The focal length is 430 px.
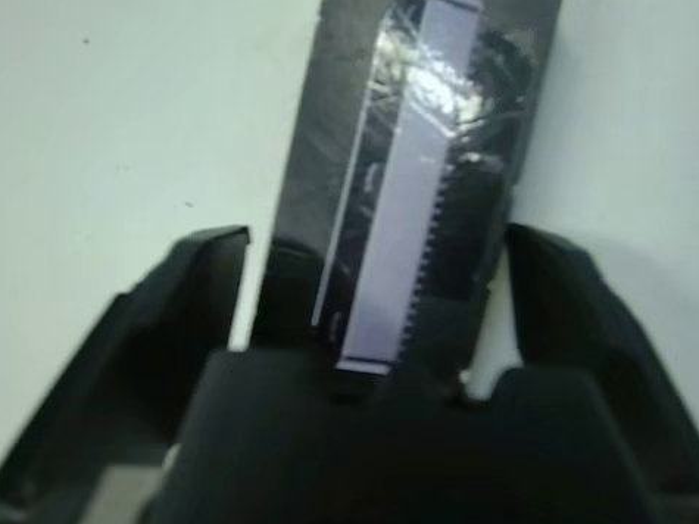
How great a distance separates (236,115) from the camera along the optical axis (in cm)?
14.1

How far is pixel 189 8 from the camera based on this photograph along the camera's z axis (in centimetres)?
14.7

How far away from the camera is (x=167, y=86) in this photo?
0.477ft

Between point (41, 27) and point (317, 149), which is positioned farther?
point (41, 27)

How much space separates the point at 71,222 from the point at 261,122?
74 mm

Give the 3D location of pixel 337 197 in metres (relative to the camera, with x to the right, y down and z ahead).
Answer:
(-0.003, -0.014, 0.097)

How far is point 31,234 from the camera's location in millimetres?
156

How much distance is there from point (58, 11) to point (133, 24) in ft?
0.10

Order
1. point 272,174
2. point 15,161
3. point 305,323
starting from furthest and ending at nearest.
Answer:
point 15,161
point 272,174
point 305,323

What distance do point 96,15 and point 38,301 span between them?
0.324 ft

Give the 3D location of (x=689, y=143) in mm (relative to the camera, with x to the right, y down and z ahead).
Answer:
(86, -30, 107)

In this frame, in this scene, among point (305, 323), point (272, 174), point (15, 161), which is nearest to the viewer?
point (305, 323)

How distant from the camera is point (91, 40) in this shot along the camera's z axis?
15.2cm

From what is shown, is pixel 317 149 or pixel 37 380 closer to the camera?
pixel 317 149

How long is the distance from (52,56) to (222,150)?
7.3 cm

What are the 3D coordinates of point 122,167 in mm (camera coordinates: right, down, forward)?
(-74, -31, 147)

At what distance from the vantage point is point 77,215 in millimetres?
151

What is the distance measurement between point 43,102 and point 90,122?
0.02 meters

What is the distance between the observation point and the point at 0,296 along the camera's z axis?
15.9 centimetres

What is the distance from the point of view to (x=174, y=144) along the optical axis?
14.4 centimetres

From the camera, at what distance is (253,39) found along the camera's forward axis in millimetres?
141

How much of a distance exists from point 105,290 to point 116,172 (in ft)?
0.13

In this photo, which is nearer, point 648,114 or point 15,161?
point 648,114
